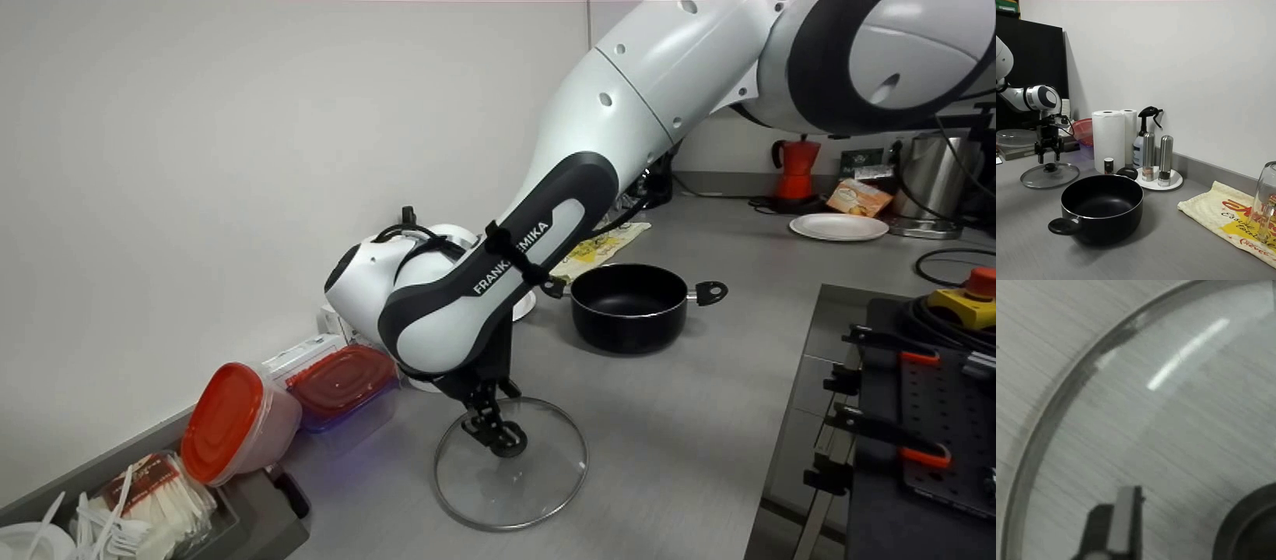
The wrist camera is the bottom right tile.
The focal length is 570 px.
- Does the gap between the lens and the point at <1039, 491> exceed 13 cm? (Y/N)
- Y
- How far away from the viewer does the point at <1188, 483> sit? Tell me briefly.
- About 24 cm from the camera.
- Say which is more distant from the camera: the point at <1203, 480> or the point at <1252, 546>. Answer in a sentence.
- The point at <1203, 480> is the more distant one.
